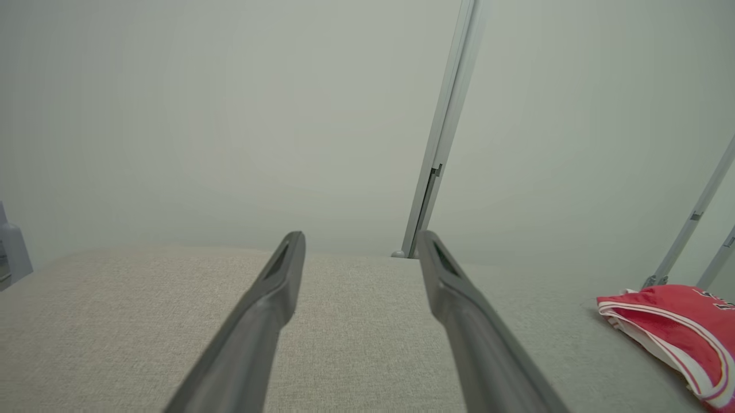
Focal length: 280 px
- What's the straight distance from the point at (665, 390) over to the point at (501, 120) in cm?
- 62.3cm
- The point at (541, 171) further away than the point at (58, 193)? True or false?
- true
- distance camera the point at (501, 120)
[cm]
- 72.7cm
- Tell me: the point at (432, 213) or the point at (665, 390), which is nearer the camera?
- the point at (665, 390)
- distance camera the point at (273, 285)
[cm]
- 7.7cm
